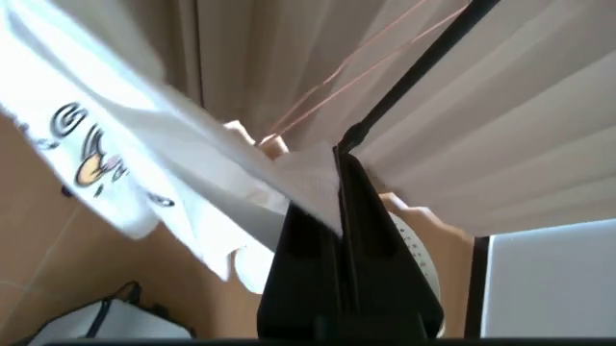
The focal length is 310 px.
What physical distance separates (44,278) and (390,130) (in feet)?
4.071

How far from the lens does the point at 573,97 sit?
0.663m

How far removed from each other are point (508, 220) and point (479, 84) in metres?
0.846

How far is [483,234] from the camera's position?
1521mm

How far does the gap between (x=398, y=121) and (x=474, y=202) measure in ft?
1.928

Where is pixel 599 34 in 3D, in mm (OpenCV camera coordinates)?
(506, -243, 535)

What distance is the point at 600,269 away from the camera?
3.334ft

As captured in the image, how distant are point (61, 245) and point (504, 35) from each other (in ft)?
4.688

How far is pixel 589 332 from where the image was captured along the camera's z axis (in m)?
0.982

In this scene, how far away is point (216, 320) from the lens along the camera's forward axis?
3.765 feet

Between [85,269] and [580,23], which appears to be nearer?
[580,23]

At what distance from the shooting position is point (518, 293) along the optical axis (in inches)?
49.33

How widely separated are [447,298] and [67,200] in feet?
5.361

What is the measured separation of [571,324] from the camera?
103.3 cm

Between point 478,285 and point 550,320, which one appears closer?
point 550,320

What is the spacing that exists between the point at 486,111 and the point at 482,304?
101.0 cm

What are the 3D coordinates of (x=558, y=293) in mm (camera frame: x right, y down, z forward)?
(904, 426, 1109)

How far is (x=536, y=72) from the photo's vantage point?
2.101 feet

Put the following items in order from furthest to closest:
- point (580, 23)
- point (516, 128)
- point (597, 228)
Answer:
point (597, 228), point (516, 128), point (580, 23)

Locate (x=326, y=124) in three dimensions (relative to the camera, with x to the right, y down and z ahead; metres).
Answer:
(0.073, -0.175, 1.097)

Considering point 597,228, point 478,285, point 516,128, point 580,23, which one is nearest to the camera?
point 580,23

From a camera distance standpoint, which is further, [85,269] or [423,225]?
[423,225]

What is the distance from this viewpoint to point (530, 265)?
1.250 meters
